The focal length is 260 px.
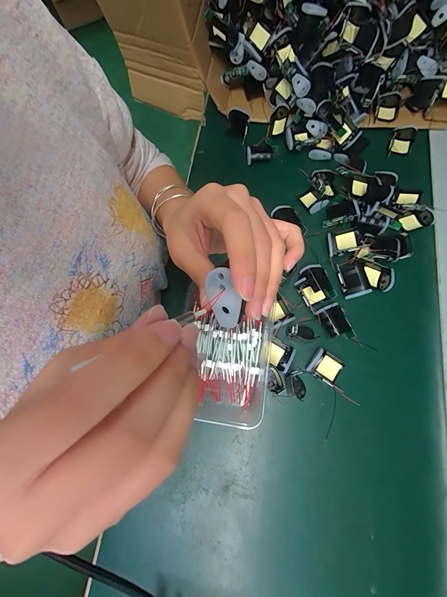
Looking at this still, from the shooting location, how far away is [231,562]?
288mm

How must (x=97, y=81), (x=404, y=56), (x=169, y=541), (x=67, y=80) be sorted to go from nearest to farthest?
1. (x=67, y=80)
2. (x=97, y=81)
3. (x=169, y=541)
4. (x=404, y=56)

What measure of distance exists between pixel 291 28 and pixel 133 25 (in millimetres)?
241

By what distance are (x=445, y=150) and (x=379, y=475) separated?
509 millimetres

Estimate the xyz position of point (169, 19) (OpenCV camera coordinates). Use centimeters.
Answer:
(-7.2, -37.5, 34.4)

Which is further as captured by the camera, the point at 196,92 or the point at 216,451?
the point at 196,92

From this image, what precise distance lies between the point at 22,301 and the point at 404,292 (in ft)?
1.432

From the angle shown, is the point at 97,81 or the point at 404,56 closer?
the point at 97,81

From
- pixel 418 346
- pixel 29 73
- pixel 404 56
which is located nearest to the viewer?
pixel 29 73

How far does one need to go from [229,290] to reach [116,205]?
5.98 inches

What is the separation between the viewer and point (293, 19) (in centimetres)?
36.5

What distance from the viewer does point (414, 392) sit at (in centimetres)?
32.5

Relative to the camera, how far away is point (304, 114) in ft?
1.351

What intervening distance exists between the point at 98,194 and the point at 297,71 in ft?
1.165

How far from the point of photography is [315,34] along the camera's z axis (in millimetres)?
363

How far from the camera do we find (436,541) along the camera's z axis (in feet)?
0.936

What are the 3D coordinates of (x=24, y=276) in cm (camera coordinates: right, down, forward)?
(-13.3, -1.5, 17.1)

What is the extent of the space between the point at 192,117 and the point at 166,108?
6.4cm

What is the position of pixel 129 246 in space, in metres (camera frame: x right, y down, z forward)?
(-0.086, -0.047, 0.234)

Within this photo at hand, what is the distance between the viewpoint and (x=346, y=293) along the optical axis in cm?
35.8

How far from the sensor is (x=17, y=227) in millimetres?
163

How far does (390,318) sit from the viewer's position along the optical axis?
0.353 m

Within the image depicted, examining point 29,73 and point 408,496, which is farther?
point 408,496
